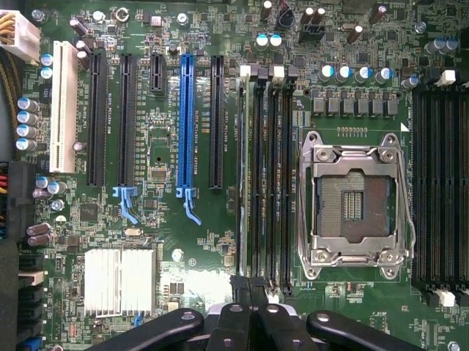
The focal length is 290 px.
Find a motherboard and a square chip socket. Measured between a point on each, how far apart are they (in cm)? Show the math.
Motherboard: pixel (279, 142), depth ≈ 20.2 cm
Square chip socket: pixel (354, 211), depth ≈ 20.1 cm
Offset in the image plane ≈ 7.1 cm
Depth offset = 20.2 - 20.1 = 0.1 cm
Straight-line distance = sqrt(offset in the image plane^2 + depth offset^2) = sqrt(7.1^2 + 0.1^2) = 7.1 cm
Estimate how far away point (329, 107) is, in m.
0.201
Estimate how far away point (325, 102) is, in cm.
20.4
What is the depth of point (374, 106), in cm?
20.1
